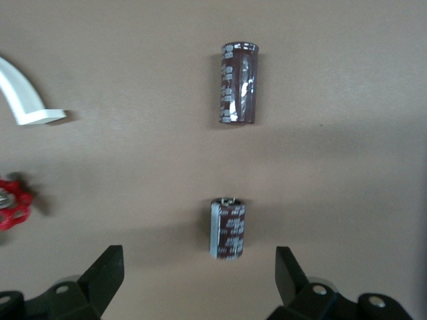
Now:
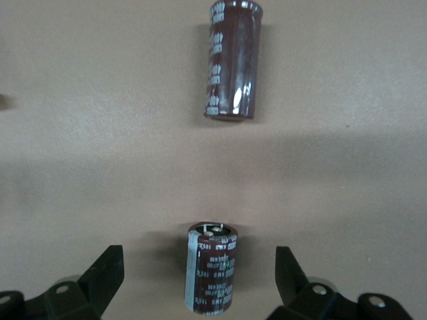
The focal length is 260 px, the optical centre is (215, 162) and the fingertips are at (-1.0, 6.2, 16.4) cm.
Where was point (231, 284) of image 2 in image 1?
[242, 238]
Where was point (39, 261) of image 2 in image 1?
[99, 231]
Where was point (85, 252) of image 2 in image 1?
[133, 223]
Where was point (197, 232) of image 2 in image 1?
[217, 203]
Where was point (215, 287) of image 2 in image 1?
[231, 240]
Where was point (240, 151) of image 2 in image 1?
[245, 145]
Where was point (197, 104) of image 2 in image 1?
[213, 112]
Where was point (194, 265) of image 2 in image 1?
[216, 226]
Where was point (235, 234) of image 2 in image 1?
[244, 204]
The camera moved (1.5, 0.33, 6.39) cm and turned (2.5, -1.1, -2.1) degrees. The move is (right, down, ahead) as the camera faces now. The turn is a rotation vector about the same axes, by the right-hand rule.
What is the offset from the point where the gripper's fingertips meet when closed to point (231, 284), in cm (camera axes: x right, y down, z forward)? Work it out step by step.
In image 1: (242, 238)
Lens distortion: small
Without the rotation = (242, 238) rotated by (-2.5, 1.1, 2.1) degrees = (244, 252)
Shift in y = 252 - 284 = -32 px
Pixels from centre = 252 - 162 = 90 px
Depth = (focal length * move down - pixels from centre * move ahead) / shift = (260 * 0.33 - 90 * 6.39) / (-32) = (85.8 - 575.1) / (-32) = -489.3 / (-32) = 15.3 cm
Right of the camera = (x - centre x) * depth / focal length = (231 - 215) * 15.3 / 260 = 0.9 cm
Down from the camera = (y - centre y) * depth / focal length = (284 - 162) * 15.3 / 260 = 7.2 cm
Offset = (right, down, depth) - fingertips = (0.9, 7.2, 15.3) - (-1.0, 6.2, 16.4) = (1.9, 1.0, -1.1) cm
Between the fingers? yes
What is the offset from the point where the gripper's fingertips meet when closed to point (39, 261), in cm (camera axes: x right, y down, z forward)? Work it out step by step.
In image 1: (99, 231)
Lens distortion: small
Without the rotation = (99, 231) rotated by (-2.5, 1.1, 2.1) degrees = (101, 238)
Shift in x = 101 - 39 = 62 px
Pixels from centre = 101 - 215 = -114 px
Depth = (focal length * move right - pixels from centre * move ahead) / shift = (260 * 1.5 - (-114) * 6.39) / 62 = (390 - (-728.46)) / 62 = 1118.46 / 62 = 18.0 cm
Right of the camera = (x - centre x) * depth / focal length = (39 - 215) * 18.0 / 260 = -12.2 cm
Down from the camera = (y - centre y) * depth / focal length = (261 - 162) * 18.0 / 260 = 6.9 cm
Offset = (right, down, depth) - fingertips = (-12.2, 6.9, 18.0) - (-1.0, 6.2, 16.4) = (-11.2, 0.7, 1.6) cm
Between the fingers? no
